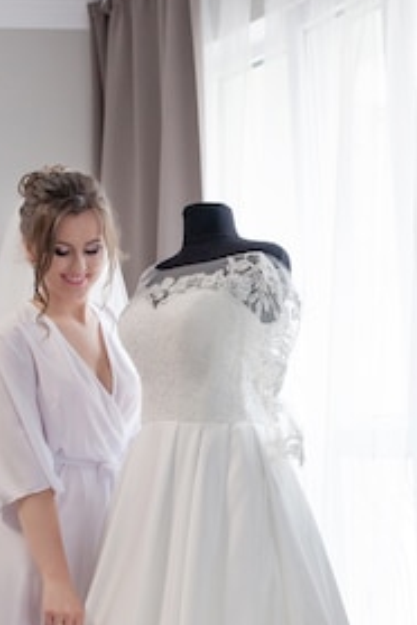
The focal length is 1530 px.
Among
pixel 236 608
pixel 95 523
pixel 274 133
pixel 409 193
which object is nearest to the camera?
pixel 236 608

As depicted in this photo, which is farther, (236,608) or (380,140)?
(380,140)

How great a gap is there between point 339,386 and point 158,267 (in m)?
1.48

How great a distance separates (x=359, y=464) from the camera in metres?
4.31

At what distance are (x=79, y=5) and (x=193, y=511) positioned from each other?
3573 millimetres

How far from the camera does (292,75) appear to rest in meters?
4.77

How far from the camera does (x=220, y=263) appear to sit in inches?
114

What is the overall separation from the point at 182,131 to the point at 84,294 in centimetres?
215

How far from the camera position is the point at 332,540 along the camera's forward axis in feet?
14.4

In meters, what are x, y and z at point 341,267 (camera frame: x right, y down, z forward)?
(0.38, -0.13, 4.38)

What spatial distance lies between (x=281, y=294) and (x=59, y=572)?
687mm

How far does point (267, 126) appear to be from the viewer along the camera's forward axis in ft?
16.2

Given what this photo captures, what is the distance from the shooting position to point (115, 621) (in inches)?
107

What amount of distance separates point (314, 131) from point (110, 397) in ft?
5.61

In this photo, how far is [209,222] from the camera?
2.99 meters

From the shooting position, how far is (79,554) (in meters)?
3.15

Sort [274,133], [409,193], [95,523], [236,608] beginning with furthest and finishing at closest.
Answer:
[274,133] > [409,193] > [95,523] > [236,608]

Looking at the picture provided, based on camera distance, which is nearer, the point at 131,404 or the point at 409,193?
the point at 131,404

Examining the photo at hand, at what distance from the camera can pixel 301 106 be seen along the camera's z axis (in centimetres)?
474

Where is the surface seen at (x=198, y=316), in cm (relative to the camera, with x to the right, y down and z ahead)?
(-2, 1, 282)

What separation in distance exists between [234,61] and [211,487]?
274 centimetres

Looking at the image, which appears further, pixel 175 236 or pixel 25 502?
pixel 175 236

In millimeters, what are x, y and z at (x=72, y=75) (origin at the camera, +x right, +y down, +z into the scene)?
(-519, -910, 5943)
